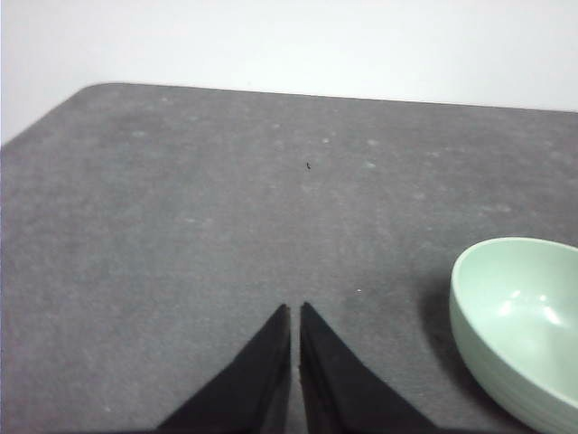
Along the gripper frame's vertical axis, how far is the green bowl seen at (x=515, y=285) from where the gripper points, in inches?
3 inches down
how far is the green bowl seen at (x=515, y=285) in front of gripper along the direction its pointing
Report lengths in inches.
6 inches
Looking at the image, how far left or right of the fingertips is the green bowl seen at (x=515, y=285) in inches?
6 inches right
